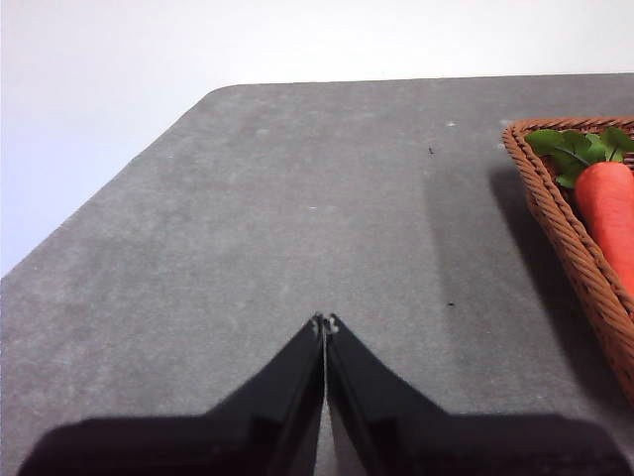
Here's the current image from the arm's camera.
[INFO] point (16, 137) distance from viewpoint (millimeters): 826
[INFO] less depth (point (40, 370) vs point (160, 27)): point (40, 370)
[INFO] further back: point (421, 297) or point (523, 233): point (523, 233)
[INFO] point (39, 29) distance from lens (millimeters): 736
